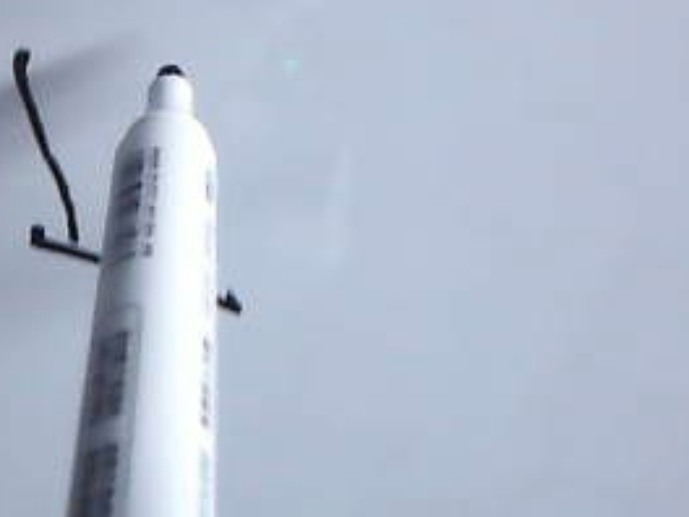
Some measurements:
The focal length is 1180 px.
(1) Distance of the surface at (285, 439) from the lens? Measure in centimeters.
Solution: 27.3
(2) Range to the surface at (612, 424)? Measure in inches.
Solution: 10.5
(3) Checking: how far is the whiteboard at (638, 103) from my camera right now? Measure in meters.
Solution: 0.220
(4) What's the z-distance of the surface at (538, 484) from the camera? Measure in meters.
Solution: 0.280
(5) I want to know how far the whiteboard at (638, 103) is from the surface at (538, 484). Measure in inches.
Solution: 3.9
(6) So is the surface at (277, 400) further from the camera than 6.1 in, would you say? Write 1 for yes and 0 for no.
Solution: 1
